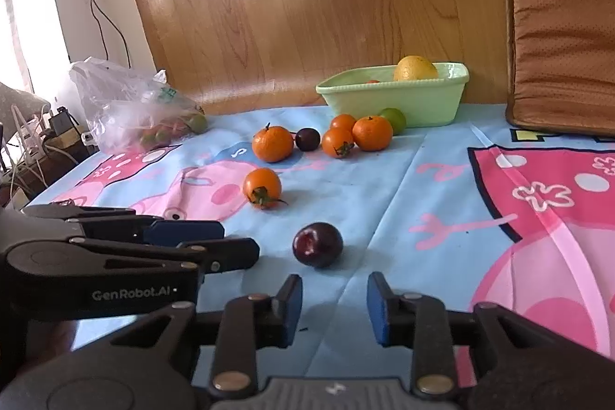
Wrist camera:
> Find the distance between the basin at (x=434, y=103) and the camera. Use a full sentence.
Measured from the camera, the basin at (x=434, y=103) is 13.1 in away.
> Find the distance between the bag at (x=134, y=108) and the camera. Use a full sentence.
Measured from the camera, the bag at (x=134, y=108) is 18.7 in away.
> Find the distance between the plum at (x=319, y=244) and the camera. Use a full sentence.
Measured from the camera, the plum at (x=319, y=244) is 7.0 in away.
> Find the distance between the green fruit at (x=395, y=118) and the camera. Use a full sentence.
Measured from the camera, the green fruit at (x=395, y=118) is 13.0 in away.
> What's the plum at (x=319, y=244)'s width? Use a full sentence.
Side to side, the width of the plum at (x=319, y=244) is about 1.0 in.
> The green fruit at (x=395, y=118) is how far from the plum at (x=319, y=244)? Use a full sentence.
The distance from the plum at (x=319, y=244) to the green fruit at (x=395, y=118) is 7.8 in.
